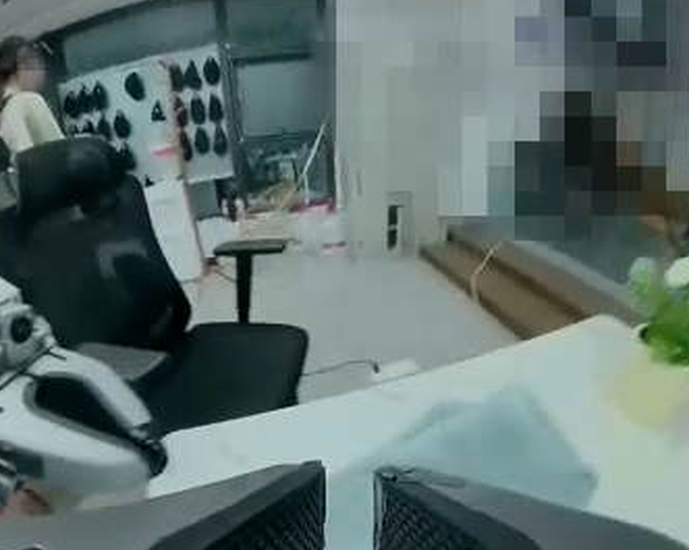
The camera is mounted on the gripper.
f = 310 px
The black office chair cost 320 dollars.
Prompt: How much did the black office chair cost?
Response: 320 dollars

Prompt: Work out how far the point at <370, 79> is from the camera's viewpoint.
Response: I'd say 219 centimetres.

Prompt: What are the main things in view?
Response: Office chair, table, cloth, plant, robot arm, person

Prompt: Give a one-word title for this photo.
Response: Workspace

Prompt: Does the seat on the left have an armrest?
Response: Yes, it does

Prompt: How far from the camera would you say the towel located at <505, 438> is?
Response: Depth: 27 centimetres.

